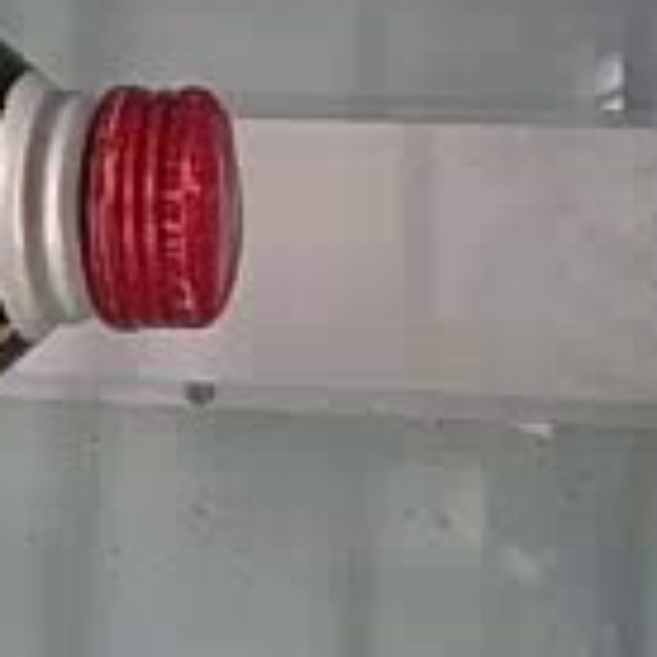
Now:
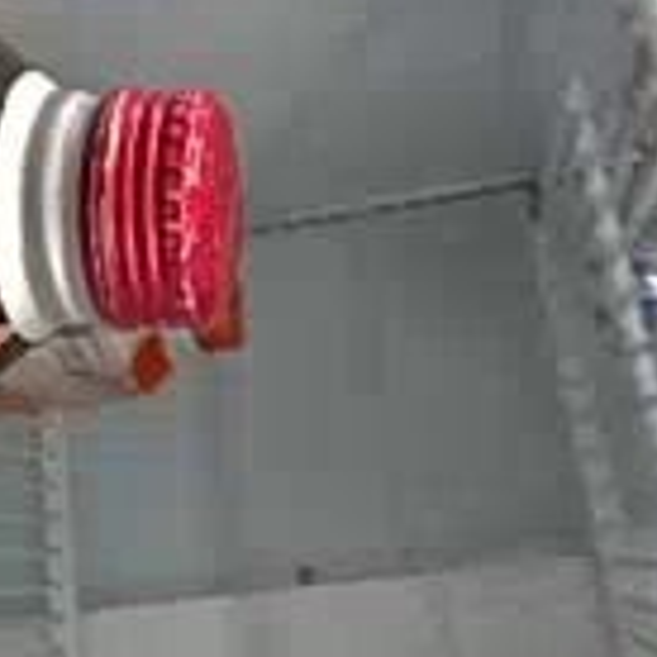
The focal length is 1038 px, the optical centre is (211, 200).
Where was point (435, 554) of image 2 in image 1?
[426, 98]
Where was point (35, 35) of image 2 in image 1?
out of view
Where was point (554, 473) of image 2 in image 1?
out of view
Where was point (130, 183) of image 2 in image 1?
moved
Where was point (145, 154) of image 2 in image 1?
moved
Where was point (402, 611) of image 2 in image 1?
[358, 174]
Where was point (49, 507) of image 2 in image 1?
out of view
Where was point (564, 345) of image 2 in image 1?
out of view
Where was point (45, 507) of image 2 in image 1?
out of view
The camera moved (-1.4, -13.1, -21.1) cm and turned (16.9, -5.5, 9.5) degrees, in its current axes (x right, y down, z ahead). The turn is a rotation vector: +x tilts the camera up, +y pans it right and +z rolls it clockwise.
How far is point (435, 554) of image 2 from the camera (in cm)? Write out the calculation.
Match in image 1: (426, 98)
Lens distortion: small
Without the rotation = (426, 98) rotated by (-16.9, 5.5, -9.5) degrees = (541, 363)
Shift in y = 363 - 554 = -191 px
Pixels from centre = 363 - 200 = 163 px
Depth = (focal length * move down - pixels from centre * move ahead) / shift = (1038 * (-13.1) - 163 * (-21.1)) / (-191) = (-13597.8 - (-3439.3)) / (-191) = -10158.5 / (-191) = 53.2 cm
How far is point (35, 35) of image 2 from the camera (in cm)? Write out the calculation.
Match in image 1: out of view, so can't triangulate
Depth by eye ≈ 36.7 cm
